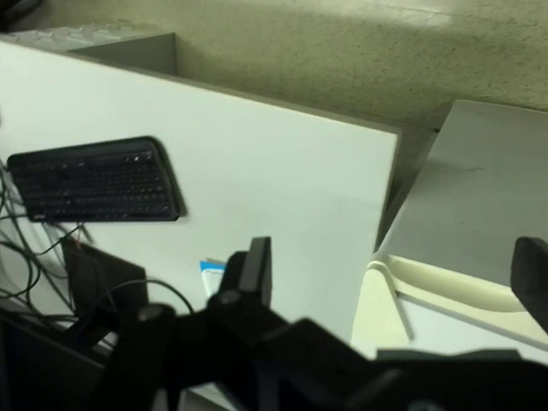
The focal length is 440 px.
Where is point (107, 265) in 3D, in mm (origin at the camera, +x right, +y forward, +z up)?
(-375, 1039, -136)

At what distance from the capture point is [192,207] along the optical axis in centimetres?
82.7

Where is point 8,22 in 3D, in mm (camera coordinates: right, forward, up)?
(-1091, 1930, 758)

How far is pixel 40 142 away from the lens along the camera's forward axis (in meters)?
0.960

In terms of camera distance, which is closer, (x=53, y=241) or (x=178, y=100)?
(x=178, y=100)

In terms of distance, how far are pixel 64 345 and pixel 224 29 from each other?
3.486 feet

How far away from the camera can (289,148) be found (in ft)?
2.191

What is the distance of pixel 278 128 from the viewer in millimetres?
663

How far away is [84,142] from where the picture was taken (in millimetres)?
892

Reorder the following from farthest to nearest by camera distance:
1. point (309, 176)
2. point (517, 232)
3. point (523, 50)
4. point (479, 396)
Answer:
point (523, 50) → point (309, 176) → point (517, 232) → point (479, 396)

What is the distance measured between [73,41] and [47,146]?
1.736ft

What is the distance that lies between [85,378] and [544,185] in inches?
35.60

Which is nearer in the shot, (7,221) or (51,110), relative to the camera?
(51,110)

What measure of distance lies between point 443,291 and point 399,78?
2.905 ft

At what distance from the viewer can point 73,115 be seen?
87.2 centimetres

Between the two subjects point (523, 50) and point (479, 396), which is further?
point (523, 50)

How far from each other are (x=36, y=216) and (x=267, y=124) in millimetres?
693

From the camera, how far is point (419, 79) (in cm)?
121.1

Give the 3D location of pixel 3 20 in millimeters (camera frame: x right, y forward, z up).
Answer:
(-1102, 1911, 757)

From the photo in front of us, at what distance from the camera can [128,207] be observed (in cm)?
89.8

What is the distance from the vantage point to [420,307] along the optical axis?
50.3cm

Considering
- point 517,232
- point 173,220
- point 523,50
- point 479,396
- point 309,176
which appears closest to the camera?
point 479,396

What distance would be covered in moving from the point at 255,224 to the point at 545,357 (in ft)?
1.548
